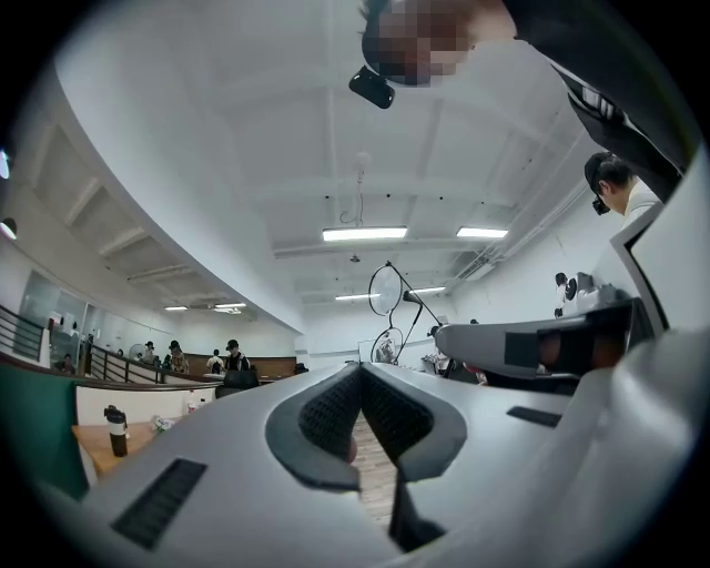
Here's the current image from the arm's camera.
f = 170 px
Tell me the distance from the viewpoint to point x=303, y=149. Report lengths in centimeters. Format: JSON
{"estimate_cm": 179.8}
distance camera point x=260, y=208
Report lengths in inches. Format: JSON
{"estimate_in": 95.3}
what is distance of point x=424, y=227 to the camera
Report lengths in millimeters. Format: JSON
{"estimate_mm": 3310}
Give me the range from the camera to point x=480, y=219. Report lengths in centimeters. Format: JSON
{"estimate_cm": 314.5}
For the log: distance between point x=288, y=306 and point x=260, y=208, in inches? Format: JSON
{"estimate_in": 93.4}
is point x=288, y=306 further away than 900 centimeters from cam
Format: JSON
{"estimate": false}
